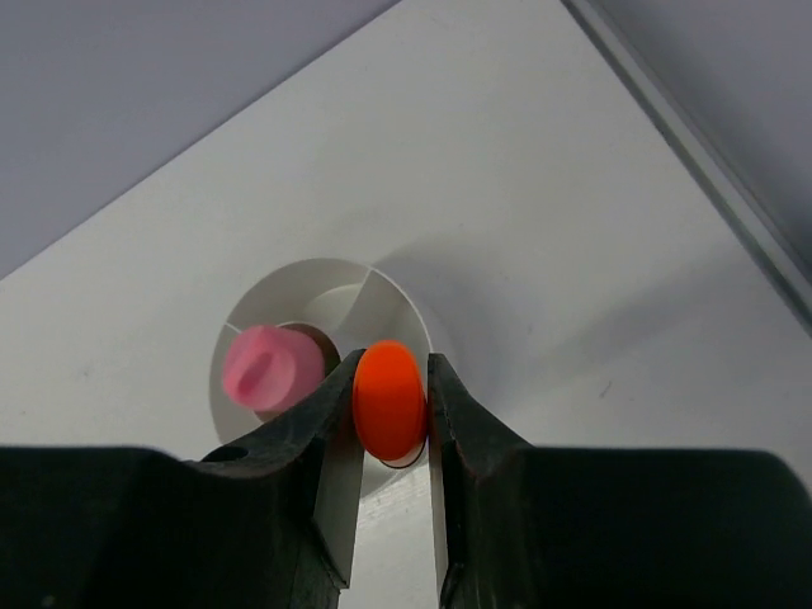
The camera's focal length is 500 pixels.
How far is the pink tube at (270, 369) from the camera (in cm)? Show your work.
Physical size: about 4.9 cm
Opposite edges: (222, 369), (325, 369)
Size in pixels = 325 - 222 = 103 px
Depth = focal length * physical size / size in pixels = 500 * 4.9 / 103 = 23.8 cm
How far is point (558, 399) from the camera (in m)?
0.340
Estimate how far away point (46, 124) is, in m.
0.389
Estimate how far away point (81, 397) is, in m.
0.456
